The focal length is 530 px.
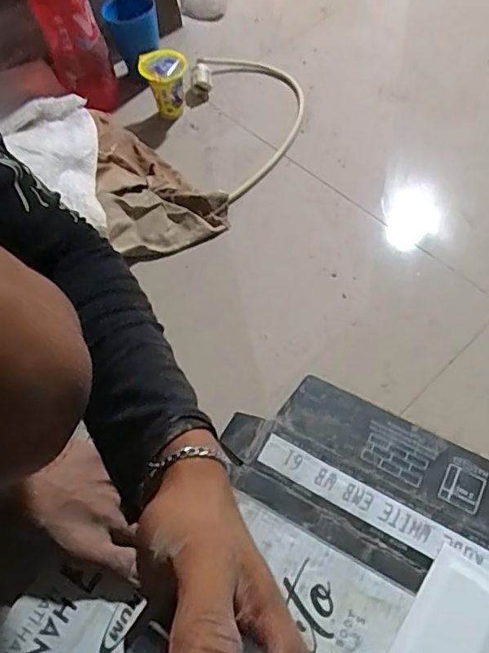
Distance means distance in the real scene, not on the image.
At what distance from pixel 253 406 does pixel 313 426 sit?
0.231 ft

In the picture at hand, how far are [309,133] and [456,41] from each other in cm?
42.4

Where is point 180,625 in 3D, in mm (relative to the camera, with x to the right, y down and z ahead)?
(-21, 102, 191)

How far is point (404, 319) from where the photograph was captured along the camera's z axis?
0.638m

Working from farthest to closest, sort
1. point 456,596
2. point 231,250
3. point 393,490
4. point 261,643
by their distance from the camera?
point 231,250 → point 393,490 → point 456,596 → point 261,643

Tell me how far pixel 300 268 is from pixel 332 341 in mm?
116

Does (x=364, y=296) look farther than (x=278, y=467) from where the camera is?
Yes

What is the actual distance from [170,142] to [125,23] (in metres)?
0.184

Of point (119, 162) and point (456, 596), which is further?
point (119, 162)

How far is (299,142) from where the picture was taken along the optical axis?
80.5 centimetres

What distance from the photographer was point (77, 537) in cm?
51.9

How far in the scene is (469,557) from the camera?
0.499 meters

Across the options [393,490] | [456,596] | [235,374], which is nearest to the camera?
[456,596]

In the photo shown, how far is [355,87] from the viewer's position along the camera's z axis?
0.867 metres

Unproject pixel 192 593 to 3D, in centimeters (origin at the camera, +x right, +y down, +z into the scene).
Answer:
(-1.9, 9.7, 20.1)

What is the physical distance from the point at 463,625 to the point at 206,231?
53.2 centimetres

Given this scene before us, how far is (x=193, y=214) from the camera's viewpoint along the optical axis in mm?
734

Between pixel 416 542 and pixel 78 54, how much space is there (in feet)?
2.597

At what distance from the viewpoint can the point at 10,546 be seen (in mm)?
545

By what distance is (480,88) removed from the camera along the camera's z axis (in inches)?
34.62

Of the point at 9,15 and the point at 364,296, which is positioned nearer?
the point at 364,296

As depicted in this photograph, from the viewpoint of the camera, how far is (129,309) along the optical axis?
0.363m

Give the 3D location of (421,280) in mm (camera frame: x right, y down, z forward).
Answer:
(228, -60, 668)
